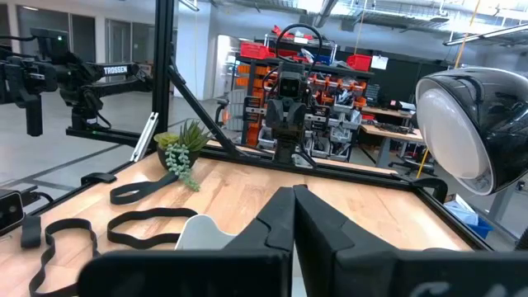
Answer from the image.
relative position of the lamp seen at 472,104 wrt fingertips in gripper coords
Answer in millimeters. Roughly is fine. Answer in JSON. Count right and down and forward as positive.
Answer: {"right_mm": 167, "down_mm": -13, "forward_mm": 131}
